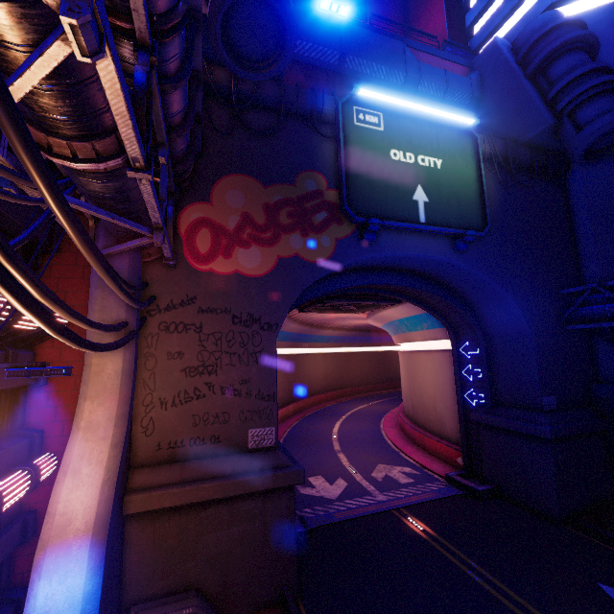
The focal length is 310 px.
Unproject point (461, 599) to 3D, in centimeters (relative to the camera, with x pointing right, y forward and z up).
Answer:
(495, 980, -933)

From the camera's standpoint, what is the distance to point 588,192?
17281 mm

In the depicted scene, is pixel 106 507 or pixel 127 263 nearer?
pixel 106 507

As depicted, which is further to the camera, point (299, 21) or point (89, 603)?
point (299, 21)

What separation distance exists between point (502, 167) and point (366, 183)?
30.5 ft

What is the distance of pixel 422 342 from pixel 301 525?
55.1 feet

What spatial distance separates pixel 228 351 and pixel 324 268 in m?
4.92

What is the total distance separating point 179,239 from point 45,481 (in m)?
9.14

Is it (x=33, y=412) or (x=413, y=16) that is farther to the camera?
(x=413, y=16)

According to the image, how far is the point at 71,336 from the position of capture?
4207mm

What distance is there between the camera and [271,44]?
9.54m

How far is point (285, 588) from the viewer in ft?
28.2

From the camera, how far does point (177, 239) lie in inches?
419

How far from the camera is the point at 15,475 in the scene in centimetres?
838

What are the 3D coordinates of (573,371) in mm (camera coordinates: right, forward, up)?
(13970, 16109, -3398)

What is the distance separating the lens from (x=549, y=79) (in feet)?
52.5

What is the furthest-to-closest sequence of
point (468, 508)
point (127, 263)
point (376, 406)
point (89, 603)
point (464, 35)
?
point (376, 406)
point (464, 35)
point (468, 508)
point (127, 263)
point (89, 603)

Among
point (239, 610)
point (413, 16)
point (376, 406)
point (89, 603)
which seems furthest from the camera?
point (376, 406)

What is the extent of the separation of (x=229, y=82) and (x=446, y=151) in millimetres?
10077

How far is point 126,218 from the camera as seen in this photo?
6965 mm

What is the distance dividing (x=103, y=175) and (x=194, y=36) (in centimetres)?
392

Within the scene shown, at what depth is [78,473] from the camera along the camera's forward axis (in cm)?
658

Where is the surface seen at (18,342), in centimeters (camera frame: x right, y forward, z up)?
(-910, 969, -110)
